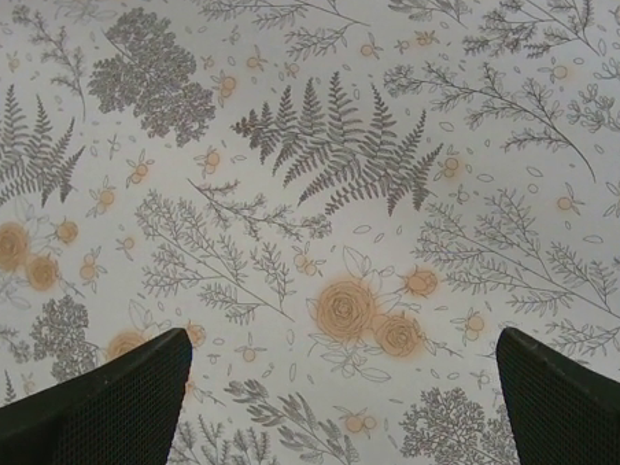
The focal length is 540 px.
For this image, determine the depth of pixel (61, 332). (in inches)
Roughly 17.1 in from the viewpoint.
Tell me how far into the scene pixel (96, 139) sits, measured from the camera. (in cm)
Looks like 45.3 cm.
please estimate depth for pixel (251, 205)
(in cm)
The depth is 40.5 cm.
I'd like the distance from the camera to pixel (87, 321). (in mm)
Around 429 mm.
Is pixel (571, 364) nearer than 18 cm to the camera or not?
Yes.
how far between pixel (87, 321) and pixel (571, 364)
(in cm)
Around 39.6 cm, point to point.
